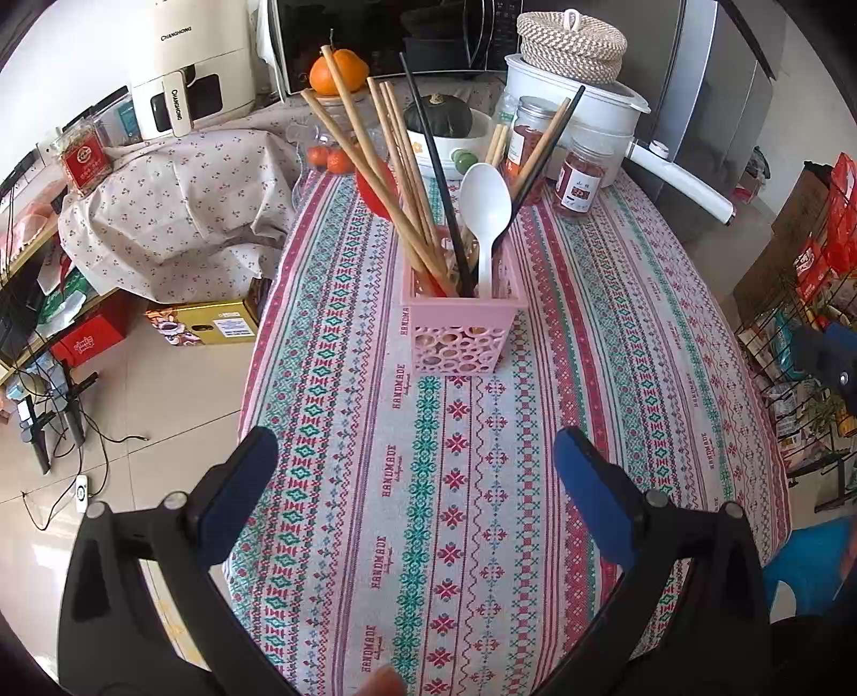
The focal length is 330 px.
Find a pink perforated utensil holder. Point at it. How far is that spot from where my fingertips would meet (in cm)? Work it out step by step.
Where the fingertips would meet: at (413, 422), depth ≈ 13.1 cm
Pink perforated utensil holder: at (453, 334), depth ≈ 22.7 cm
Ahead = object depth − fingertip depth = 22.7 − 13.1 = 9.6 cm
Right of the fingertips ≈ 2.8 cm
Down from the fingertips ≈ -3.6 cm
Straight-line distance = √(ahead² + right² + down²) = √(9.6² + 2.8² + (-3.6)²) = 10.6 cm
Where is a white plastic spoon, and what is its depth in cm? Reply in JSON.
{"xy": [483, 196], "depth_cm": 19.9}
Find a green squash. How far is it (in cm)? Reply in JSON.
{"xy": [450, 119], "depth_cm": 37.4}
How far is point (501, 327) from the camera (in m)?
0.21
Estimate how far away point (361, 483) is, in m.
0.22
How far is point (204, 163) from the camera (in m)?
0.41
